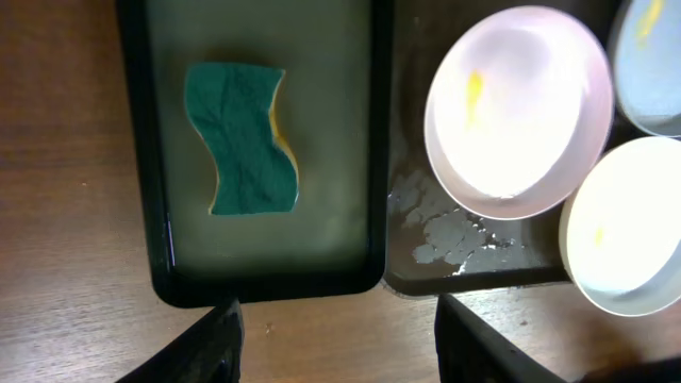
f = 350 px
Q: Would you say the point at column 359, row 95 sits under 6 inches away from the camera? Write 1 for yes and 0 for no.
A: 0
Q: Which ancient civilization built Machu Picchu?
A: The Inca
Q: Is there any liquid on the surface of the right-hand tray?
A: Yes, there is a wet patch on it.
Q: From the camera's point of view, is the sponge @ column 244, row 138 or the point at column 647, row 30 farther away?
A: point at column 647, row 30
Q: Does the point at column 168, row 297 fall at a range of less than 4.4 inches from the camera? Write 1 for yes and 0 for no.
A: 0
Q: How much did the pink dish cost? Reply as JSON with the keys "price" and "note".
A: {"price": null, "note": "The photo doesn't show what the dish cost."}
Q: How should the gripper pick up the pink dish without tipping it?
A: Grip it gently by the rim and lift it slowly while keeping it level.
